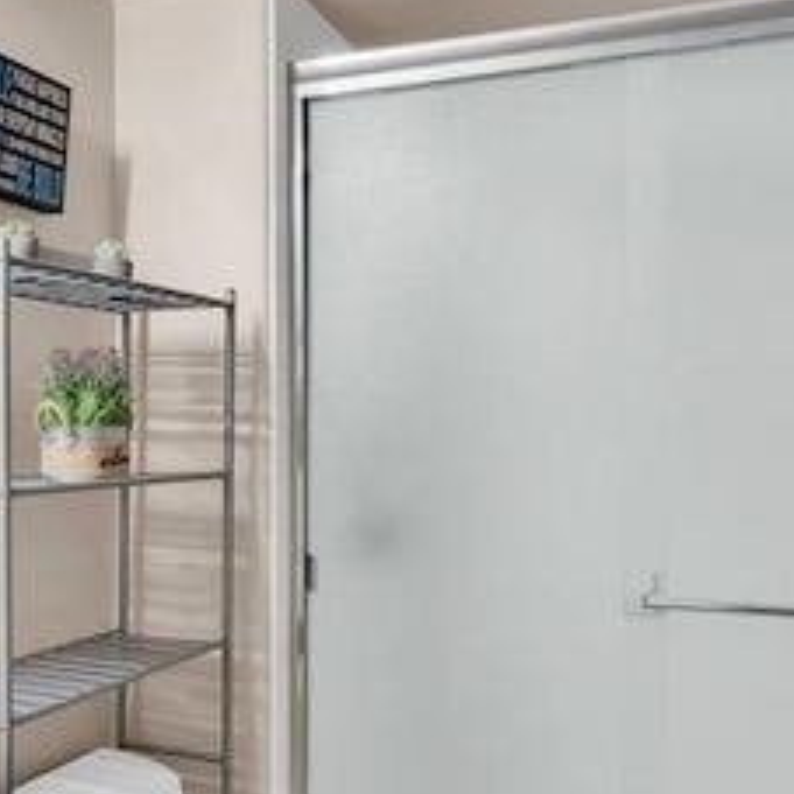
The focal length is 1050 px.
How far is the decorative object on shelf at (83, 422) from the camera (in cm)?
167.6
